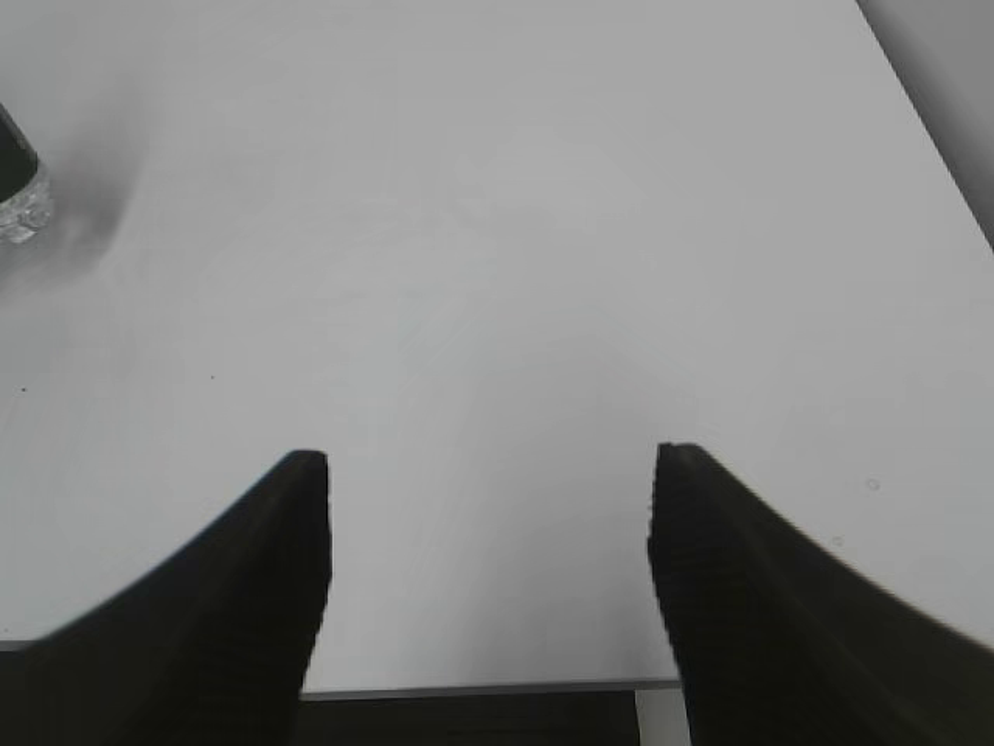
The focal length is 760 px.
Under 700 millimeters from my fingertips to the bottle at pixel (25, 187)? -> Yep.
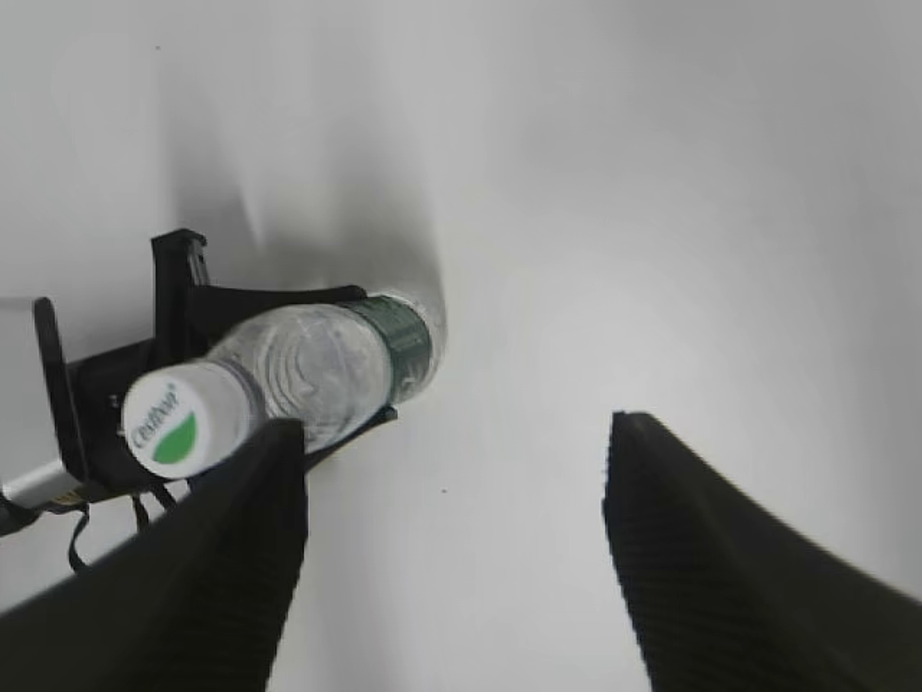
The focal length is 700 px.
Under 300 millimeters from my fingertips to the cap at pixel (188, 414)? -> Yep.
